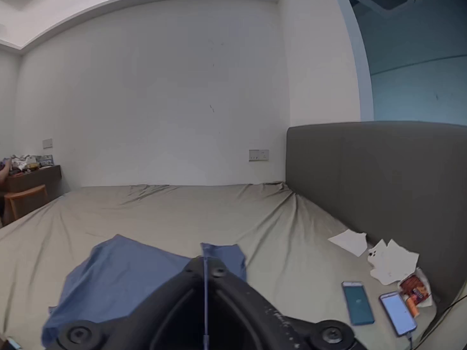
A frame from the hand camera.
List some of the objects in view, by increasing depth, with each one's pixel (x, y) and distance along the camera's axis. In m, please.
1. white torn paper: [354, 242]; 0.555 m
2. white wall socket: [254, 155]; 1.506 m

